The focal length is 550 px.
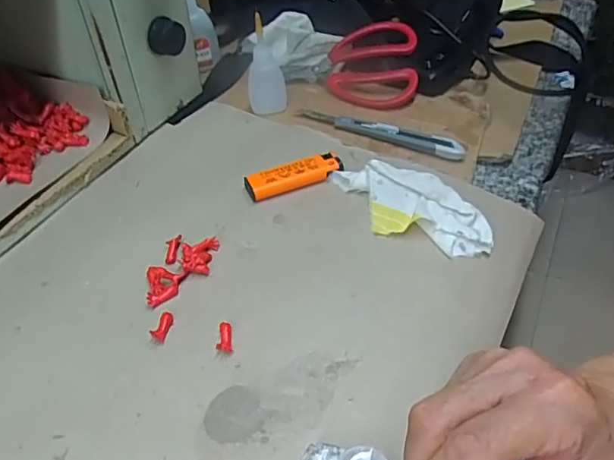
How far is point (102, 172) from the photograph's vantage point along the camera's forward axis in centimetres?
47.6

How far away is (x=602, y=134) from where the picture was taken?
1.562 m

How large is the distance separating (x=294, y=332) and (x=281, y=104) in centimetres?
26.0

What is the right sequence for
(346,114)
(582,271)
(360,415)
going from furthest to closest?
1. (582,271)
2. (346,114)
3. (360,415)

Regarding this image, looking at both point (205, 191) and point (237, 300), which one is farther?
point (205, 191)

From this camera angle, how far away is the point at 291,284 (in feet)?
1.260

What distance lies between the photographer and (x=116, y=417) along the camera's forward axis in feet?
1.050

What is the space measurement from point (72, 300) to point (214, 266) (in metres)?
0.101

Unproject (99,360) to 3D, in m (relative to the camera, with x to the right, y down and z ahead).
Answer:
(-0.132, 0.083, 0.349)

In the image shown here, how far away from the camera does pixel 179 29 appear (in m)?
0.489

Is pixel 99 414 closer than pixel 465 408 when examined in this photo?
No

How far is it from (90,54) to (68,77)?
1.73 inches

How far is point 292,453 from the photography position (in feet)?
0.992

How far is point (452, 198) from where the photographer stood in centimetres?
42.2

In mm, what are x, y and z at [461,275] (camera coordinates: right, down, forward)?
(110, 32, 392)

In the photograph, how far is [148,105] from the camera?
19.96 inches

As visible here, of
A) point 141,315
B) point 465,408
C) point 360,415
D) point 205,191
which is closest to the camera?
point 465,408

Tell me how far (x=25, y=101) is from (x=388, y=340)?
0.384 m

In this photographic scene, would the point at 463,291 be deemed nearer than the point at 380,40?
Yes

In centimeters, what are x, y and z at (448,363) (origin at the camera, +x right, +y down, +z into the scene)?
(8.9, 8.3, 34.2)

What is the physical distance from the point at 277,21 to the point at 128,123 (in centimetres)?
20.9

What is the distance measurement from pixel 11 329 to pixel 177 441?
0.148m

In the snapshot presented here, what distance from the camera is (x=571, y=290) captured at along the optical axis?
1410 millimetres
